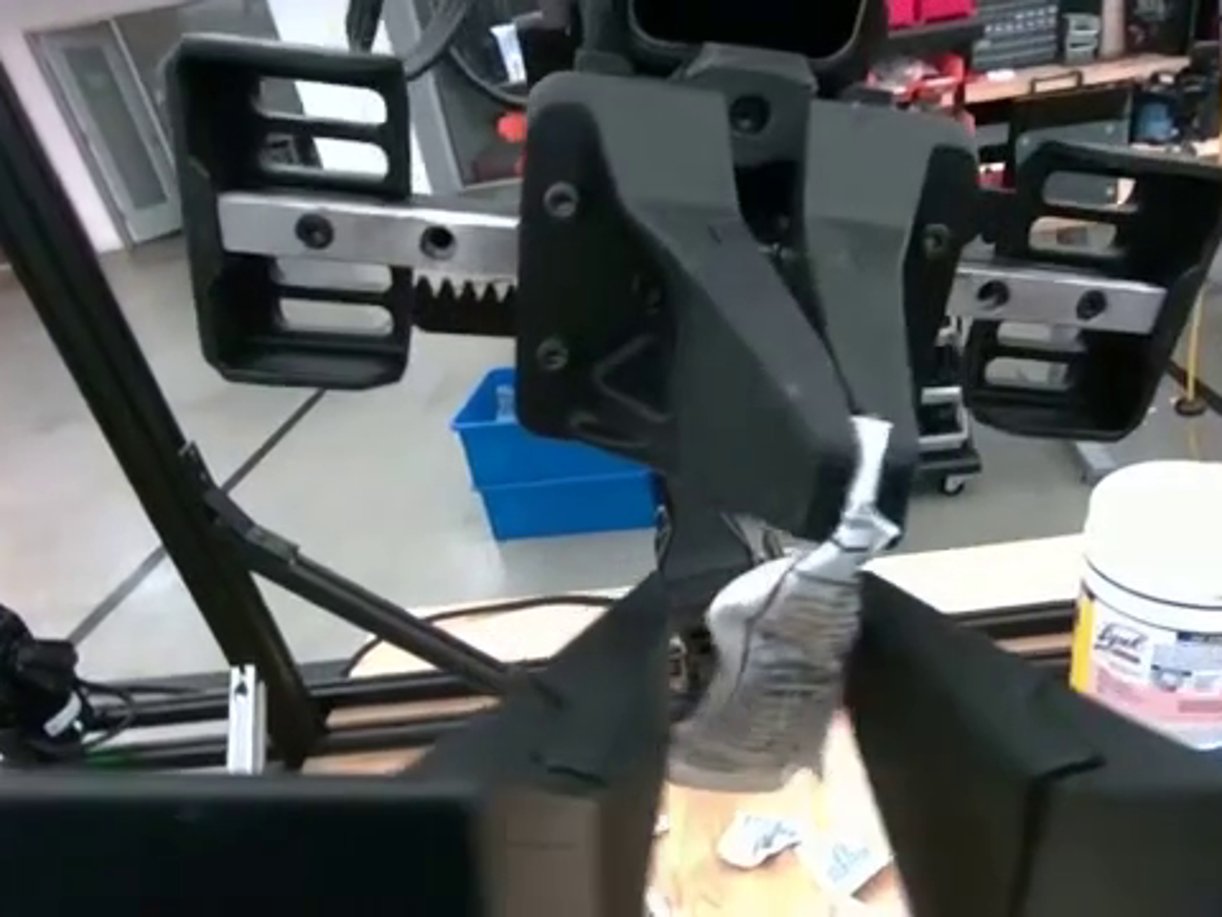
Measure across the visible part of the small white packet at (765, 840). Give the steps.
Physical span: about 5.5 cm
Endpoints: (719, 840), (798, 840)
Span in the image = 798 - 719 = 79 px
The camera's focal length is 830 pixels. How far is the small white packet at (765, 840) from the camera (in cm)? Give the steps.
Depth = focal length * physical span / span in the image = 830 * 5.5 / 79 = 57.8 cm
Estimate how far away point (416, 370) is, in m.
3.988
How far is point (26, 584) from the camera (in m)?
2.659
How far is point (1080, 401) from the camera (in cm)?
18.5
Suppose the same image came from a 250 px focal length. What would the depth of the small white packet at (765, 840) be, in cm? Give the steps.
Depth = focal length * physical span / span in the image = 250 * 5.5 / 79 = 17.4 cm
